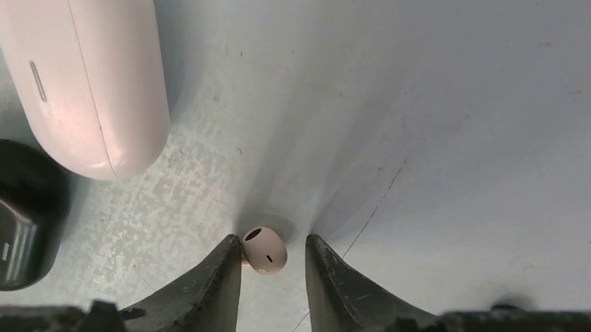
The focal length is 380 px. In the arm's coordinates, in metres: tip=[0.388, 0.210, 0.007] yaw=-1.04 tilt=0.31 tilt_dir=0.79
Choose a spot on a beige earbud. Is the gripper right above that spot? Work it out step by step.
Beige earbud: pixel (265, 250)
Where the gripper would land: (271, 241)
Gap right in the image ≈ -0.002 m
Gap up in the image ≈ -0.002 m
Image right, in the arm's axes = (cos(yaw), sin(yaw)) = (cos(-1.04), sin(-1.04)) = (0.506, -0.862)
Image up, in the arm's axes = (-sin(yaw), cos(yaw)) = (0.862, 0.506)
Move = gap right · image right + gap up · image up = -0.002 · (0.506, -0.862) + (-0.002) · (0.862, 0.506) = (-0.003, 0.001) m
Goal = tip + move = (0.388, 0.210) + (-0.003, 0.001) = (0.385, 0.211) m
Distance to move = √((-0.003)² + 0.001²) = 0.003 m
Lined up (within 0.02 m)? 0.003 < 0.02, so yes
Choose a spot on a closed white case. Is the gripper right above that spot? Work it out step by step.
Closed white case: pixel (85, 73)
Where the gripper would land: (271, 241)
Gap right in the image ≈ -0.043 m
Gap up in the image ≈ 0.071 m
Image right, in the arm's axes = (cos(yaw), sin(yaw)) = (cos(-1.04), sin(-1.04)) = (0.506, -0.862)
Image up, in the arm's axes = (-sin(yaw), cos(yaw)) = (0.862, 0.506)
Move = gap right · image right + gap up · image up = -0.043 · (0.506, -0.862) + 0.071 · (0.862, 0.506) = (0.039, 0.073) m
Goal = tip + move = (0.388, 0.210) + (0.039, 0.073) = (0.427, 0.283) m
Distance to move = √(0.039² + 0.073²) = 0.083 m
Lined up (within 0.02 m)? 0.083 ≥ 0.02, so no
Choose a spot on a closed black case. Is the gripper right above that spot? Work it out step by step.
Closed black case: pixel (0, 213)
Where the gripper would land: (271, 241)
Gap right in the image ≈ -0.086 m
Gap up in the image ≈ 0.026 m
Image right, in the arm's axes = (cos(yaw), sin(yaw)) = (cos(-1.04), sin(-1.04)) = (0.506, -0.862)
Image up, in the arm's axes = (-sin(yaw), cos(yaw)) = (0.862, 0.506)
Move = gap right · image right + gap up · image up = -0.086 · (0.506, -0.862) + 0.026 · (0.862, 0.506) = (-0.021, 0.087) m
Goal = tip + move = (0.388, 0.210) + (-0.021, 0.087) = (0.367, 0.297) m
Distance to move = √((-0.021)² + 0.087²) = 0.089 m
Lined up (within 0.02 m)? 0.089 ≥ 0.02, so no
